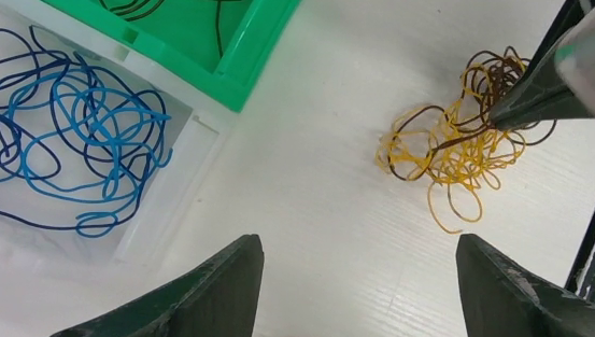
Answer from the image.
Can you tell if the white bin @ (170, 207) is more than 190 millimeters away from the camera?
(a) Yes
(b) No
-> (a)
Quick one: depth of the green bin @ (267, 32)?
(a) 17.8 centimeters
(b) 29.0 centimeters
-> (b)
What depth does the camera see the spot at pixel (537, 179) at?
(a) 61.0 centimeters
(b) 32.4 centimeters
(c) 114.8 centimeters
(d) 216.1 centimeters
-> (b)
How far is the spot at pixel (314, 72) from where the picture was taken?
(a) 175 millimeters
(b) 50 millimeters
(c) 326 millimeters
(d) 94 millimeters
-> (c)
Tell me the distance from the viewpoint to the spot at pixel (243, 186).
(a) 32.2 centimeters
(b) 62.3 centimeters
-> (a)
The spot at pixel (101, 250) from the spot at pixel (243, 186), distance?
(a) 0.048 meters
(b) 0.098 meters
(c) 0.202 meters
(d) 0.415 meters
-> (b)
